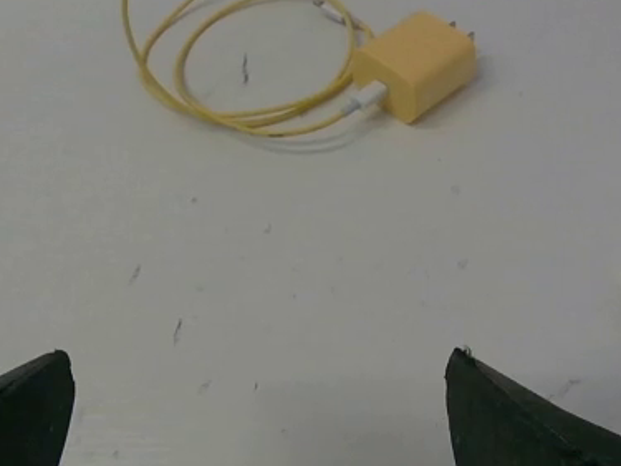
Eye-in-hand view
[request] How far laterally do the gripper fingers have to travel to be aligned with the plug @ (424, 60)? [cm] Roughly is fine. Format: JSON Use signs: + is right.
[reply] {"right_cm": 7}
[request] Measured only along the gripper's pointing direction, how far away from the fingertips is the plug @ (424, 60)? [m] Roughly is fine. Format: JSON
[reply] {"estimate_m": 0.19}
